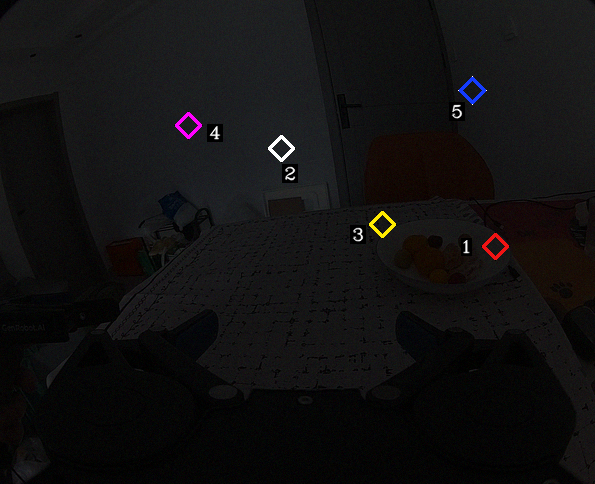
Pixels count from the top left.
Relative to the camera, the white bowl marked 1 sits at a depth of 35.6 cm.
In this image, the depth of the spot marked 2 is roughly 186.5 cm.
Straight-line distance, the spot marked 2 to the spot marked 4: 77.9 cm.
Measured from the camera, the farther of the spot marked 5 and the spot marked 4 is the spot marked 4.
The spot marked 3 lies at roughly 56.6 cm from the camera.
